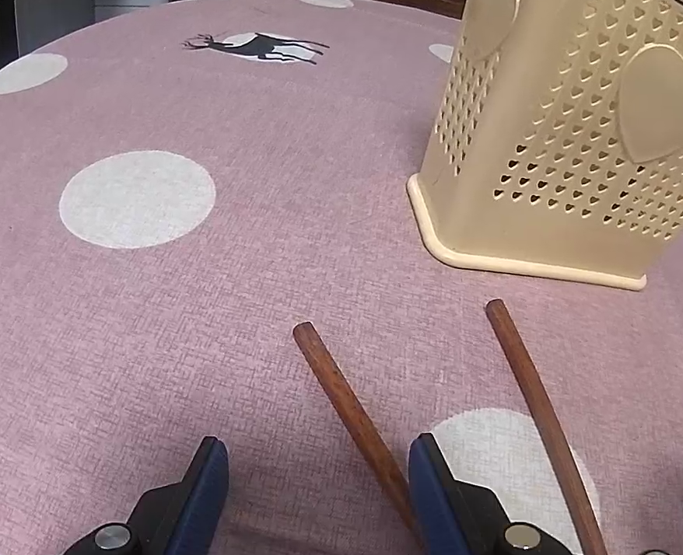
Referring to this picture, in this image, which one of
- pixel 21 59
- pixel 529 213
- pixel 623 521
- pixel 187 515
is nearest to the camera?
pixel 187 515

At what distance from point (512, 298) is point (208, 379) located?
126 millimetres

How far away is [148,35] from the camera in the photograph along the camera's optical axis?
0.328 meters

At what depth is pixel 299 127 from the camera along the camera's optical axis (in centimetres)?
25.3

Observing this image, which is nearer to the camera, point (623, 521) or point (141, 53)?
point (623, 521)

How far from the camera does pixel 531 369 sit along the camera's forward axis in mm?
162

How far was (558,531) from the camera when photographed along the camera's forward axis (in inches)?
4.86

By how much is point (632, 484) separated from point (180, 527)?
154 mm

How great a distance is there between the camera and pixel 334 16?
0.428 metres

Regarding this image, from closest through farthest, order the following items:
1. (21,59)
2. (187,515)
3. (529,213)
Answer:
(187,515), (529,213), (21,59)

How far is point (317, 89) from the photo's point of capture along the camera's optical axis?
0.292 m

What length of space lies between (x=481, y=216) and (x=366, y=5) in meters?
0.425

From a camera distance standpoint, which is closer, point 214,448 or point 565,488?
point 214,448

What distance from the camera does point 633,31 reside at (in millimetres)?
118

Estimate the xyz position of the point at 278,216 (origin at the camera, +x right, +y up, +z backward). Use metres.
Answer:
(-0.026, 0.026, -0.197)

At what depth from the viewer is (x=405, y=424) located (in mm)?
141

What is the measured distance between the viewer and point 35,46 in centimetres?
61.5

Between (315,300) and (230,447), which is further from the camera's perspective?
(315,300)

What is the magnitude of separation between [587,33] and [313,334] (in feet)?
0.439

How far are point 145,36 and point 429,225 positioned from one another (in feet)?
0.946

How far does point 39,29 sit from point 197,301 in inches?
30.31

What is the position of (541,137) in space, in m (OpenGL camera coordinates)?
(0.070, 0.050, -0.152)

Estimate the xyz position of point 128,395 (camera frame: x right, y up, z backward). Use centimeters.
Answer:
(-6.3, -3.4, -12.9)
